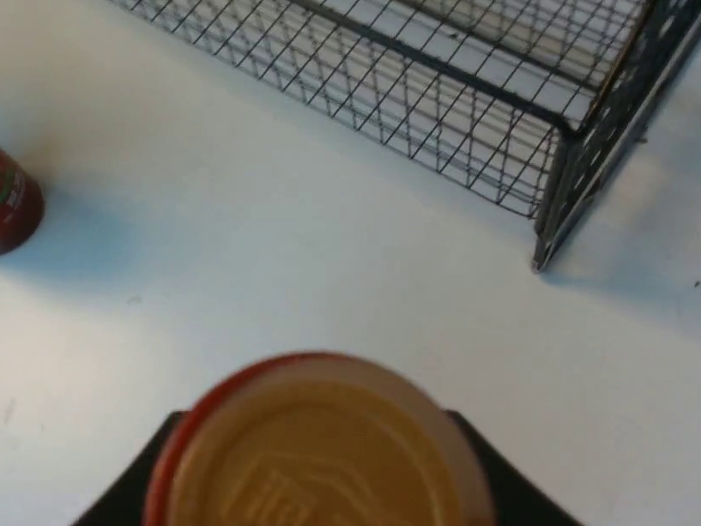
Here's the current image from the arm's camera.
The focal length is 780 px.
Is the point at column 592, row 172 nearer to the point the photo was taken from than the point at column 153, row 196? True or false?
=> True
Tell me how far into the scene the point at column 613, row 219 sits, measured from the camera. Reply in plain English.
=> Approximately 34.6 centimetres.
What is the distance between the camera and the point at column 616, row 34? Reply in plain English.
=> Depth: 37.8 centimetres.
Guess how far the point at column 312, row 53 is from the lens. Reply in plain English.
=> About 39.5 centimetres from the camera.
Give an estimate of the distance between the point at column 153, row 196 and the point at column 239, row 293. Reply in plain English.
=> ~6.9 centimetres
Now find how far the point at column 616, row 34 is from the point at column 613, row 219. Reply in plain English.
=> Around 9.5 centimetres, point to point.
